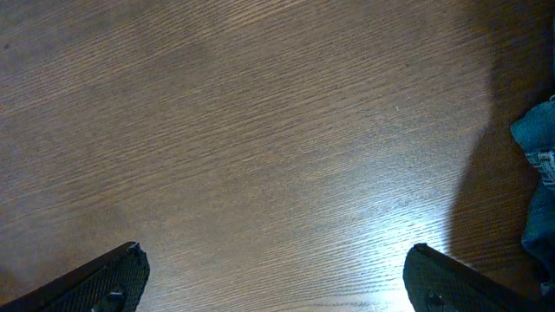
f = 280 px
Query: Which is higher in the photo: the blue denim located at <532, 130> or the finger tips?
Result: The blue denim located at <532, 130>.
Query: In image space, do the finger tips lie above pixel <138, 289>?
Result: Yes.
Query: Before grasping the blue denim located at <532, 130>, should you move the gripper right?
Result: Yes.
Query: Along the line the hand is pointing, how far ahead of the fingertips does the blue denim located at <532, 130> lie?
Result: Approximately 139 mm.
